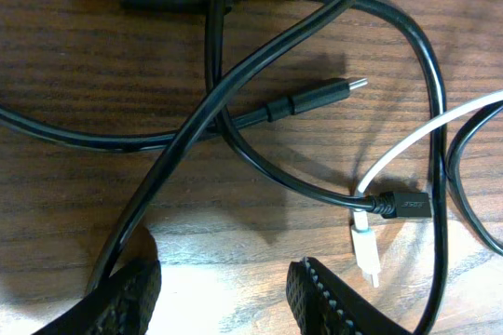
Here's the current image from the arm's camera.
- Say how far the tool tip is from the white plug. Measure in mm. A rough figure will do. Spell it out.
- sixty-one millimetres
